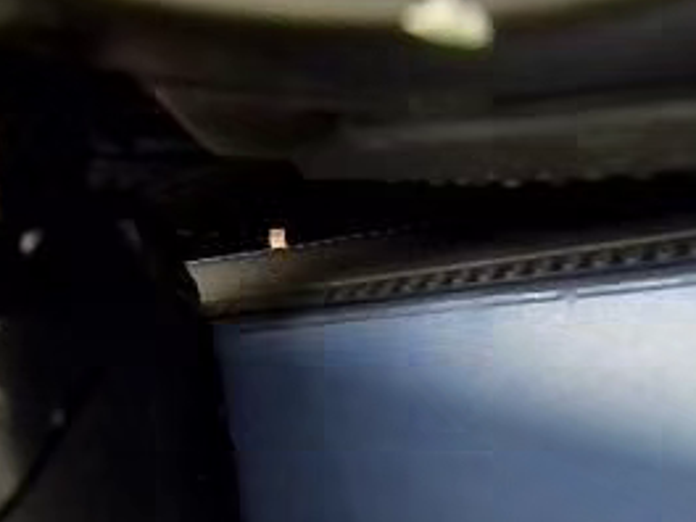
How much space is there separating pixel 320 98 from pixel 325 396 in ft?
0.08

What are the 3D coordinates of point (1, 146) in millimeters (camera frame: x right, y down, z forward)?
(-23, -7, 55)

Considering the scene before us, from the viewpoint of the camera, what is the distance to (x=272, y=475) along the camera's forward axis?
0.07 m

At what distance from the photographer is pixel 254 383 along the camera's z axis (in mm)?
71

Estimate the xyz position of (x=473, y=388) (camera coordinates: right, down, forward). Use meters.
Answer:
(0.010, 0.010, 0.064)

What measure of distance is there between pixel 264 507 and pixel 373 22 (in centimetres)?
4.7

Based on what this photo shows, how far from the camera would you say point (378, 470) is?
70 mm

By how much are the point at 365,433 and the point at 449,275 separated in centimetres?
1.6

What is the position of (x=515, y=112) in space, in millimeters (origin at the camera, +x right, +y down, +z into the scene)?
(11, -10, 57)

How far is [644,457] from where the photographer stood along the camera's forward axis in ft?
0.20

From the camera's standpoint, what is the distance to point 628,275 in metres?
0.06

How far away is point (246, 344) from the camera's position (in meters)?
0.07

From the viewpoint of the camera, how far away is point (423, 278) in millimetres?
67

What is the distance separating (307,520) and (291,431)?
0.034ft

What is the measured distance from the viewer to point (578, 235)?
2.55 inches

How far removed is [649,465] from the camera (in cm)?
6.1
